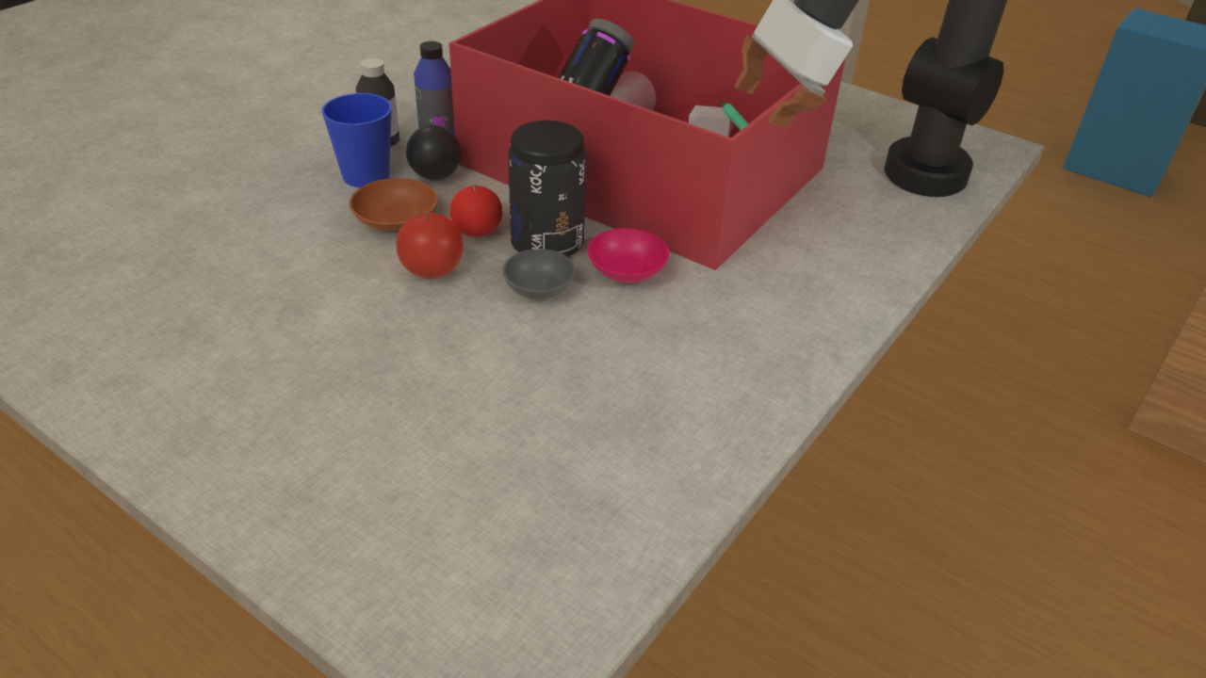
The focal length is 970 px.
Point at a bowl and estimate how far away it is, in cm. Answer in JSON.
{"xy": [538, 273], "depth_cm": 112.0}
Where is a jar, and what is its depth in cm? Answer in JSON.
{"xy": [546, 186], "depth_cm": 107.5}
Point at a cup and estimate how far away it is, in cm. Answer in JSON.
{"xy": [360, 140], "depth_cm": 120.3}
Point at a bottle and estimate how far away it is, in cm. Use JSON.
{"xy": [433, 88], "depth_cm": 130.7}
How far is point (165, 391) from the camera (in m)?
0.956
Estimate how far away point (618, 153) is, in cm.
113.7
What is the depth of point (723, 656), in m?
1.723
